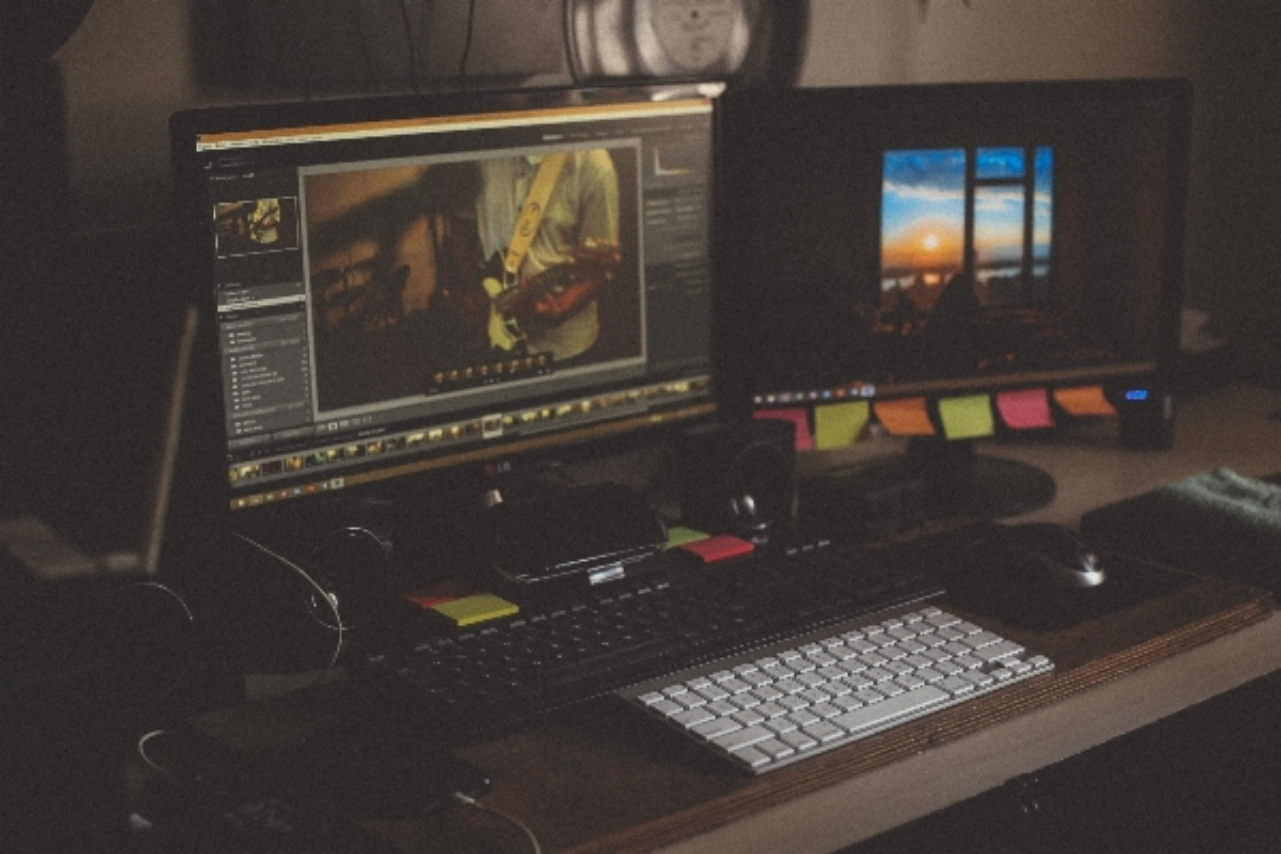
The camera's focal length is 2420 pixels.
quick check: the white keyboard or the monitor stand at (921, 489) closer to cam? The white keyboard
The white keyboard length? 0.29 meters
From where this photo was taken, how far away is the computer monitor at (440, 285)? 1.83 meters
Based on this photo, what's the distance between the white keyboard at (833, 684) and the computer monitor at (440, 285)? 0.44 meters
